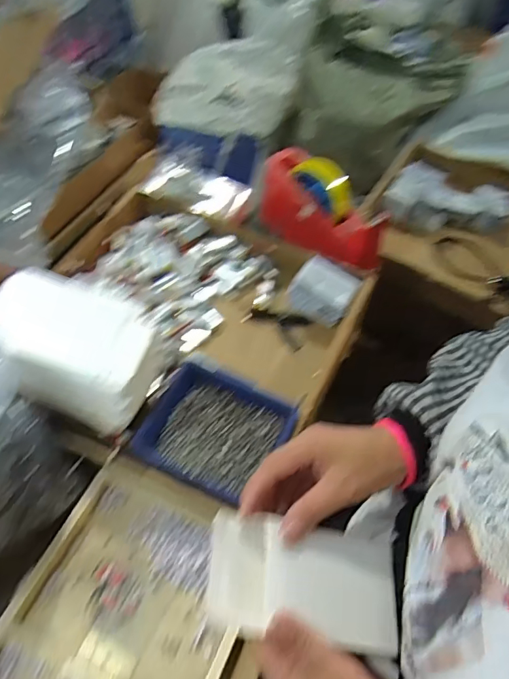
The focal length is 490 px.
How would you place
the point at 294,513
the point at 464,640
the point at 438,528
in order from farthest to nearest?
the point at 294,513 > the point at 438,528 > the point at 464,640

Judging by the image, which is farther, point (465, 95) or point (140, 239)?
point (465, 95)

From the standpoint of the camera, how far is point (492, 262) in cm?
91.1

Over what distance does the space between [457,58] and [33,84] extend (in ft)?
3.81

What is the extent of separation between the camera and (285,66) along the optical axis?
1334 mm

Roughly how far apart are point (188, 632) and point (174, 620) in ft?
0.06

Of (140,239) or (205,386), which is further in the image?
(140,239)

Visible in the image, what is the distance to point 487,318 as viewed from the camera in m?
0.93

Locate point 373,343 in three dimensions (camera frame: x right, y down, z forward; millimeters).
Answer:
(268, 10, 1098)

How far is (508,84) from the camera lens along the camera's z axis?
126.3cm

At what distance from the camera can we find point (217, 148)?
54.05 inches

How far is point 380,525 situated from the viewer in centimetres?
39.7

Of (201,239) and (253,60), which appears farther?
(253,60)

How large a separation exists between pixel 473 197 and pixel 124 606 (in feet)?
3.03

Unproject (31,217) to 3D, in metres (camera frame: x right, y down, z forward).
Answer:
(-0.262, -0.143, 0.571)

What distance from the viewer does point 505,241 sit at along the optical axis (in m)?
0.94

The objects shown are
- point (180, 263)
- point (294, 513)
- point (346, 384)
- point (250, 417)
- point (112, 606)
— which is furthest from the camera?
point (346, 384)

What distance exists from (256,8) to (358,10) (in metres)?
0.38

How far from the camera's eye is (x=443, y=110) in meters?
1.31

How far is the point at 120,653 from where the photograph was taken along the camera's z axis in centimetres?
43.2

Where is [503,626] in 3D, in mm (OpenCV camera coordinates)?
(110, 127, 214)

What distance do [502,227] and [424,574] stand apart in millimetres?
859

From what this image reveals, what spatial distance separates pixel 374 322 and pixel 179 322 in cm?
53.7
